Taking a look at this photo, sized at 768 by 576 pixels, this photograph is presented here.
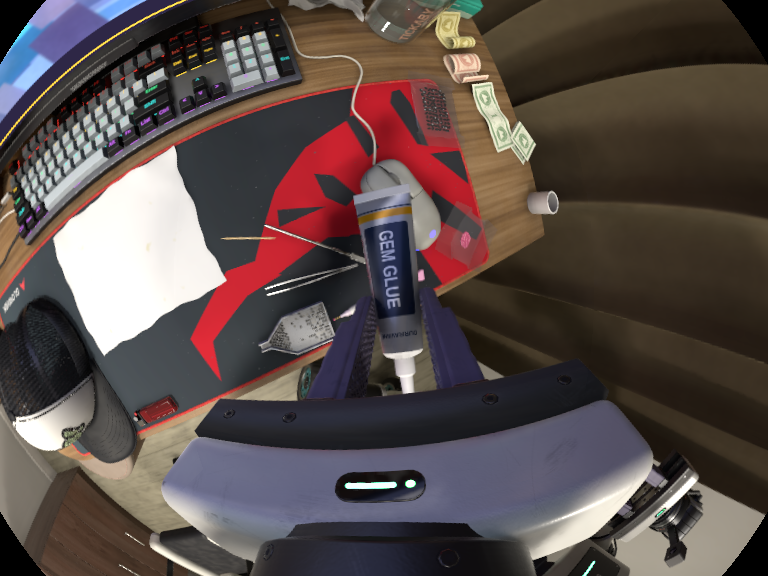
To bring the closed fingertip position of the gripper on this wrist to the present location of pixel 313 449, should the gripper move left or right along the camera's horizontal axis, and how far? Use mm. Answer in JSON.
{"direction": "left", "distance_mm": 29}

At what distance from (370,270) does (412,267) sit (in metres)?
0.032

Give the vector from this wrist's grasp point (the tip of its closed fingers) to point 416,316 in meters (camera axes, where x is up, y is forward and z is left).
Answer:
(-0.006, -0.016, -0.013)

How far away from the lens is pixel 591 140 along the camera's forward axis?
14.47 inches

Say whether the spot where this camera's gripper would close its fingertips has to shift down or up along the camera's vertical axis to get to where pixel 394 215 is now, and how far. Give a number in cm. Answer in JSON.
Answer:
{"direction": "up", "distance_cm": 7.3}

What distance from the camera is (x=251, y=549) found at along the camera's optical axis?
1.60 inches

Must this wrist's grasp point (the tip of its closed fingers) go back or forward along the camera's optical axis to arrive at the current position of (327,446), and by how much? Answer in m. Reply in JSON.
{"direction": "back", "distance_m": 0.148}

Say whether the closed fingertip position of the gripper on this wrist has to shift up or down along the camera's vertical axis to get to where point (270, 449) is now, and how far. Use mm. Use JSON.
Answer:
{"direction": "down", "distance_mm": 29}

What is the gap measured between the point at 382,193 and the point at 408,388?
16.0 cm

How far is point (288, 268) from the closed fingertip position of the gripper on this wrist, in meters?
0.147

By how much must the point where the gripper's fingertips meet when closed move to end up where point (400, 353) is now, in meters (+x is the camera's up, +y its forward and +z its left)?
(-0.032, -0.024, -0.001)

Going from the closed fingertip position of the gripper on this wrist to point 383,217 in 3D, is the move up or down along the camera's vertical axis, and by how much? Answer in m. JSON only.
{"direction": "up", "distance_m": 0.071}

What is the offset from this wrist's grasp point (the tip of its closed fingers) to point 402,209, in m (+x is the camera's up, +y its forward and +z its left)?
(0.078, 0.004, -0.004)

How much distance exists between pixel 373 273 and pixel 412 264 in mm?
30

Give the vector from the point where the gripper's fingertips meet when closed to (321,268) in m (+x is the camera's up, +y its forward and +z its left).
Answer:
(0.037, 0.095, 0.083)

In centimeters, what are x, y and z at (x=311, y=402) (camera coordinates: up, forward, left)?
(-3.6, 7.7, 2.3)

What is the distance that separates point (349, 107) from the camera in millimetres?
275

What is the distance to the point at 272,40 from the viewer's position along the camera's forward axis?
0.194m

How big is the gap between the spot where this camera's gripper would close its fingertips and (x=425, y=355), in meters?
1.200

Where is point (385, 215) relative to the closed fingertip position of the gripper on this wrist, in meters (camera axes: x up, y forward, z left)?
(0.073, 0.005, 0.010)
